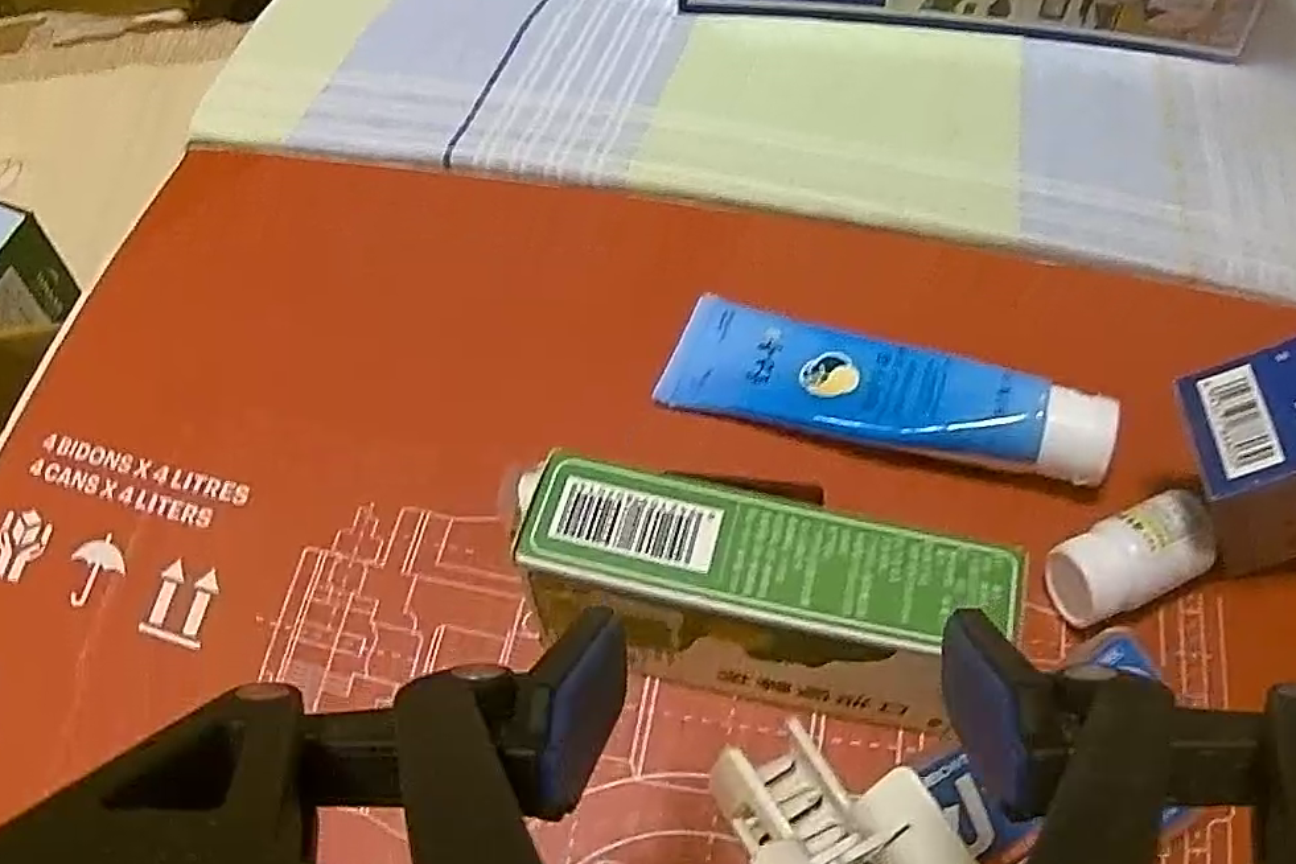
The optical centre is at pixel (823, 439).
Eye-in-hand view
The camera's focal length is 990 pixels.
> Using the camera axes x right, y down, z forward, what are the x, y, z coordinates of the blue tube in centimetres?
[2.8, 0.4, 29.8]
